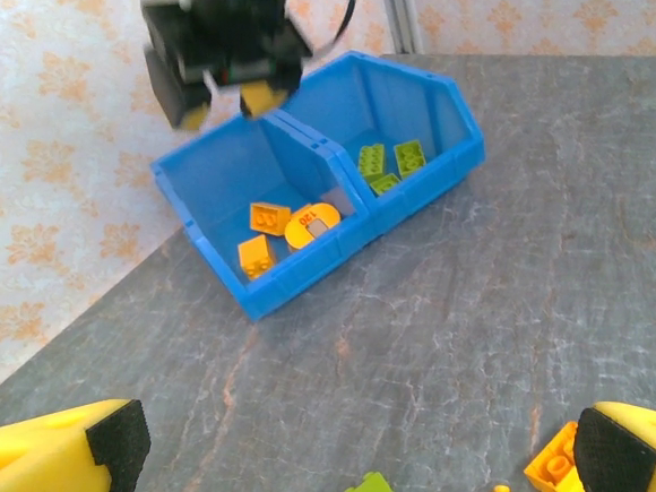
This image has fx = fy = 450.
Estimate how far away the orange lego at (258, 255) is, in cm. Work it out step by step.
Real size ≈ 3.6 cm
Edge pixels: (241, 264), (271, 249)
Size in the image = √((271 − 241)² + (264 − 249)²) = 34 px
Distance from the camera = focal length × real size / size in the image = 450 × 3.6 / 34 = 47.6 cm
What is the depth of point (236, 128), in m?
0.555
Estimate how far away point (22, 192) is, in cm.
48.3
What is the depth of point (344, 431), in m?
0.348
